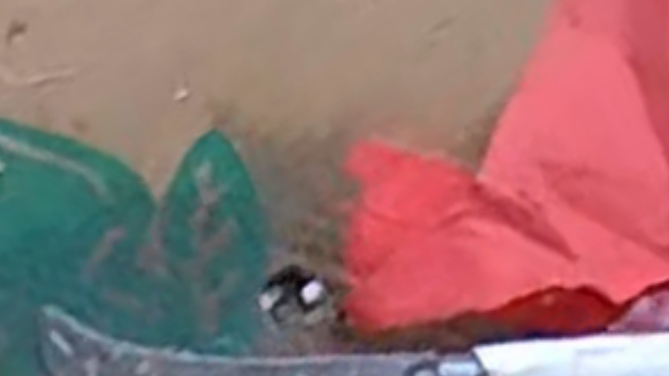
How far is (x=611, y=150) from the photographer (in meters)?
0.476

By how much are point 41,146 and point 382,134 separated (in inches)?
3.97

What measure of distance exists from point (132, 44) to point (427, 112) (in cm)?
9.2

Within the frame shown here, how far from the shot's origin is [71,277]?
0.460m

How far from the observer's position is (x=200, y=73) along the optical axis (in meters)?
0.490

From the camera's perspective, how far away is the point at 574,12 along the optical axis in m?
0.500

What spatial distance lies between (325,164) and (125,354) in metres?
0.083

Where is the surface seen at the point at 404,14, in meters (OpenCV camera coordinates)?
(0.021, -0.053, 0.502)

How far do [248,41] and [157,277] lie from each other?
0.270ft

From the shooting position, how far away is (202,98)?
1.596 ft

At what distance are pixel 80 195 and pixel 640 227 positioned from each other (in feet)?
0.528

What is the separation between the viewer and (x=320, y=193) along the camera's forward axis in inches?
18.67

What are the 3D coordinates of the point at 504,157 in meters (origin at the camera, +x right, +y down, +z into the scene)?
(0.049, -0.009, 0.477)

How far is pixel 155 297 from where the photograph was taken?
1.501 ft

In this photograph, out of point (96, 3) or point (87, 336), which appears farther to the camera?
point (96, 3)

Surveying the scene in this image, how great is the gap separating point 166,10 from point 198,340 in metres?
0.110

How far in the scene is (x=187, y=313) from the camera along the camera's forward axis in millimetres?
457

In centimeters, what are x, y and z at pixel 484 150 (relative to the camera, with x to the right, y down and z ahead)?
(4.4, -1.1, 47.9)

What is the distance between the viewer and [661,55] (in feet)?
1.592
